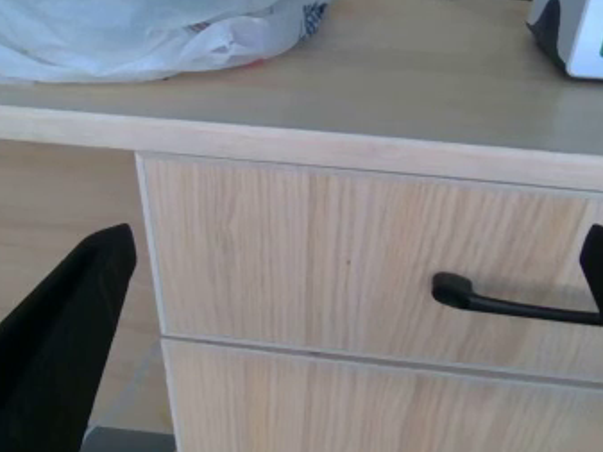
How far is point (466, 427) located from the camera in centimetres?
40.0

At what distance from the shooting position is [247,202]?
1.031 ft

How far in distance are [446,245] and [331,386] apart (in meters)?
0.138

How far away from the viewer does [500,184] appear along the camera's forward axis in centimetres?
28.9

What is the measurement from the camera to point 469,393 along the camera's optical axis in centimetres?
38.2

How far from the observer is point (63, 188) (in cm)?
88.1

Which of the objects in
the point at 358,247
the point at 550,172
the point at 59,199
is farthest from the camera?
the point at 59,199

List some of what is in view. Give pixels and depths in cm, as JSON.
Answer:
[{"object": "drawer handle", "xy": [518, 304], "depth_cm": 31.8}]

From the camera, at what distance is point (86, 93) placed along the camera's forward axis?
0.311m

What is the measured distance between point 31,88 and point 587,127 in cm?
28.9

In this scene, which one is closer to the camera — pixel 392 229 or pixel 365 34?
pixel 392 229

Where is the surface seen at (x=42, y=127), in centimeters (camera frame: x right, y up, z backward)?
(-13.3, 4.9, -30.4)

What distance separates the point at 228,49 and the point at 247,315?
0.518ft

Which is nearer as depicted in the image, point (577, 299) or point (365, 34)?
point (577, 299)

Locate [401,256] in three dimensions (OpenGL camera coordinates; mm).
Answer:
(54, -17, -323)

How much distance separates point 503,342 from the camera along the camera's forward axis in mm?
352

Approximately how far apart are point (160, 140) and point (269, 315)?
5.08 inches

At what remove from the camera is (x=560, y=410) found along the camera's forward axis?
1.249 ft
